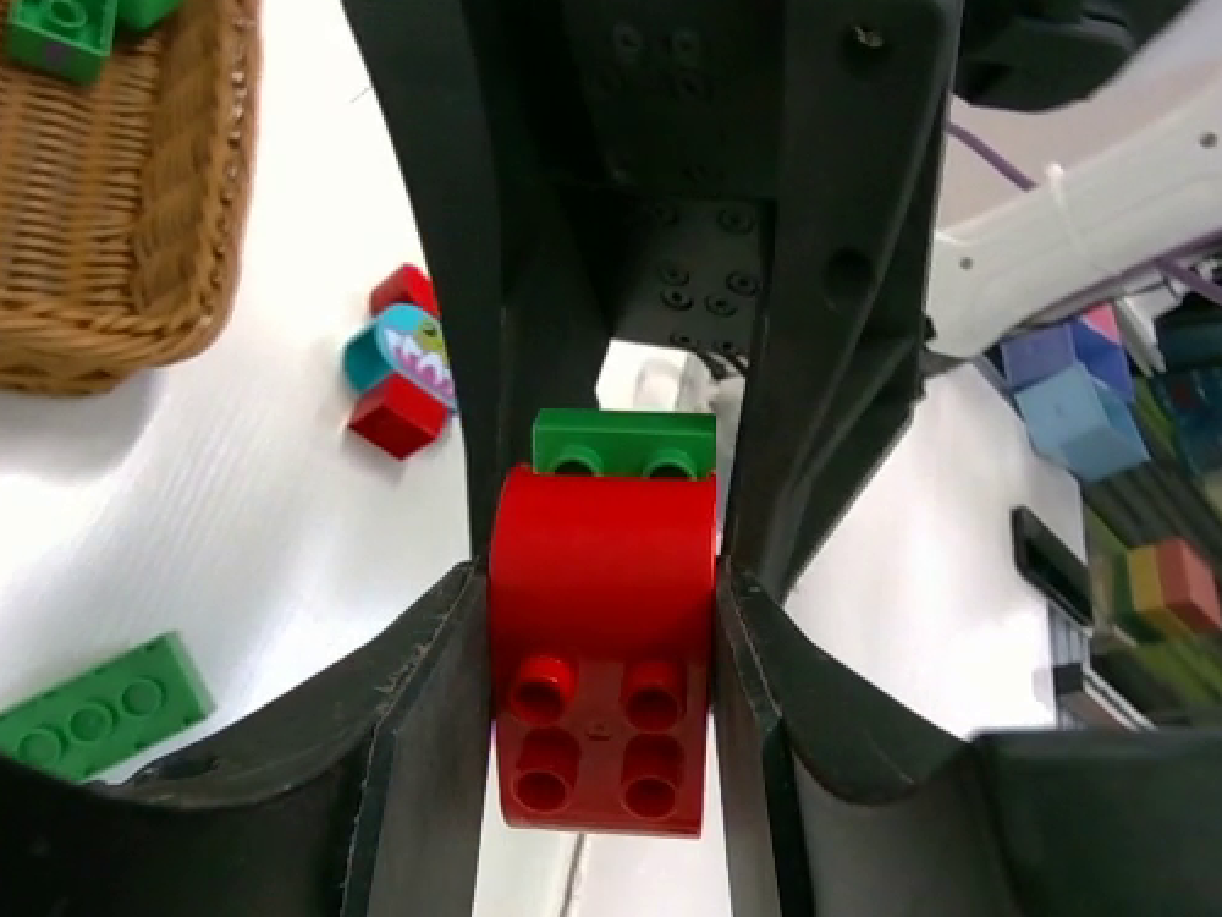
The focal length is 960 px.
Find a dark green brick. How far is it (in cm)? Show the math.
Location: (575, 441)
Endpoints: (533, 440), (714, 447)
Size in pixels = sqrt((714 - 533)^2 + (447 - 440)^2) = 181 px
True size ≈ 3.1 cm
Depth = focal length * true size / size in pixels = 960 * 3.1 / 181 = 16.4 cm
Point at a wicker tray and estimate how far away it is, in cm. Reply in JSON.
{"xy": [47, 223], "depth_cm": 35.8}
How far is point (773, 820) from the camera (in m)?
0.08
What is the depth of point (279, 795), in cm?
5.9
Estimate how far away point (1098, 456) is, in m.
1.05
